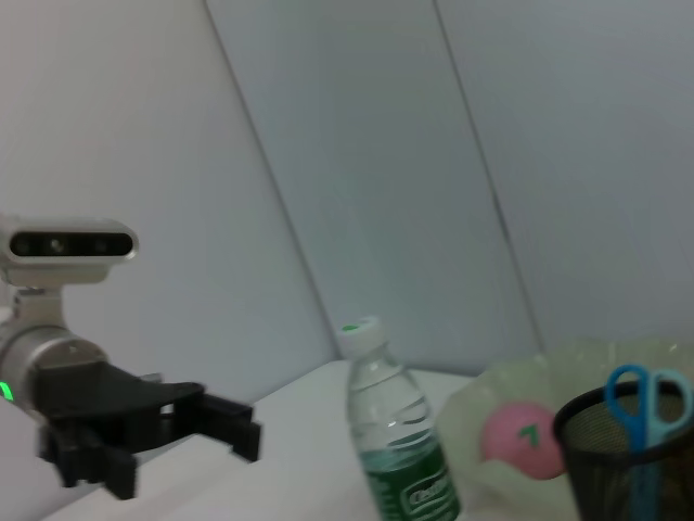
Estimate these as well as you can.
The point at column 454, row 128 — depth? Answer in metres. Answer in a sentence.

The point at column 454, row 128 lies at roughly 0.668 metres from the camera.

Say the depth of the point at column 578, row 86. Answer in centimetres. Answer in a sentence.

From where the picture was taken, the point at column 578, row 86 is about 54.6 centimetres away.

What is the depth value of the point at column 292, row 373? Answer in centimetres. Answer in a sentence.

The estimated depth of the point at column 292, row 373 from the camera is 100.1 centimetres.

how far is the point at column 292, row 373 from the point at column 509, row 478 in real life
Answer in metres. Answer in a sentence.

Measured point to point, the point at column 509, row 478 and the point at column 292, row 373 are 0.580 metres apart.

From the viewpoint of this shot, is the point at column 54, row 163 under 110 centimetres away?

Yep.

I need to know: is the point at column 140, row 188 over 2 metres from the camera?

Nope.

